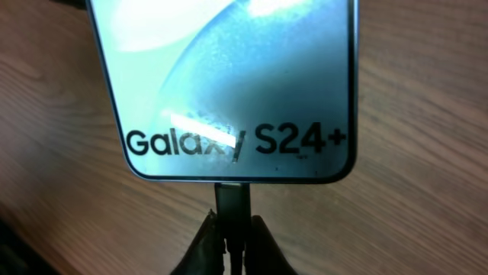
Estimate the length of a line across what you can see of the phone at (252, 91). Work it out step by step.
Real size: about 7.3 cm
Opposite edges: (109, 91), (356, 91)
Apparent size = 356 - 109 = 247 px
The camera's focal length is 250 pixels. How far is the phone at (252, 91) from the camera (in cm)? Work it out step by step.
Distance = focal length * real size / apparent size = 250 * 7.3 / 247 = 7.4 cm
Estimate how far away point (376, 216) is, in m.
0.204
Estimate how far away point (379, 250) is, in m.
0.203
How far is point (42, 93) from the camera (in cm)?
31.4
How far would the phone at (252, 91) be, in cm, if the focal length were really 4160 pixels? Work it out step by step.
Distance = focal length * real size / apparent size = 4160 * 7.3 / 247 = 122.9 cm
